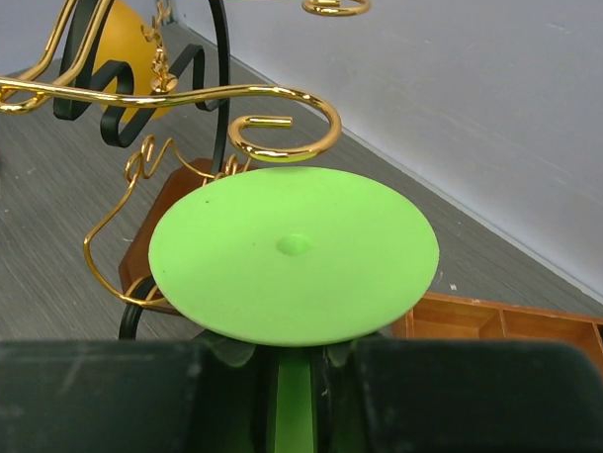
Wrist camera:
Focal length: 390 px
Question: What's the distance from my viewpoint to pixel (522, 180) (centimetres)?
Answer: Roughly 44.4 cm.

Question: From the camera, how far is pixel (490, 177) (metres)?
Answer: Depth: 0.472 m.

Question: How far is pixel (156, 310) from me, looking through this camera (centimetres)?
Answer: Maybe 37.8 cm.

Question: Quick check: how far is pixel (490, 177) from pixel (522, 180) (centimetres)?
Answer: That's roughly 3.6 cm.

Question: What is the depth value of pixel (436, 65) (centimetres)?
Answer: Around 45.0 cm.

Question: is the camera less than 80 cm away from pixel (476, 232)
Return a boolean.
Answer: True

